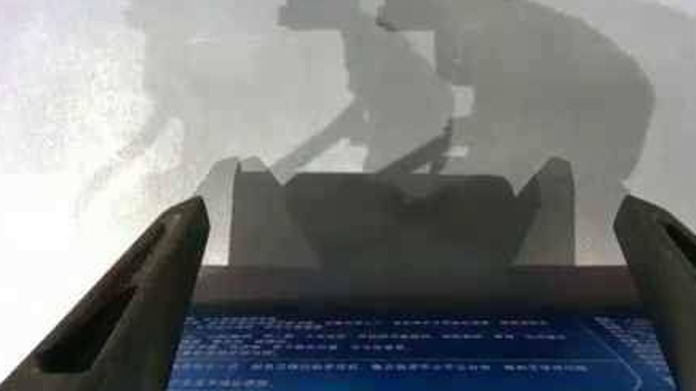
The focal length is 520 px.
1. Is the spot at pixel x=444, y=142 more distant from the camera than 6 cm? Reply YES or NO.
YES.
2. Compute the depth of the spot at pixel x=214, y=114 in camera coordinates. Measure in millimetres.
It's about 161 mm away.
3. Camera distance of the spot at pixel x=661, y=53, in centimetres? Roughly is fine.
Looks like 15 cm.
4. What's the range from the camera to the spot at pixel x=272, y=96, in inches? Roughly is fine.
The spot at pixel x=272, y=96 sits about 6 in away.
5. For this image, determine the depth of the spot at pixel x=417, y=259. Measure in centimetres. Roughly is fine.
I'd say 16 cm.
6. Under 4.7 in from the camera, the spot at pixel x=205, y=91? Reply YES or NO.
NO.
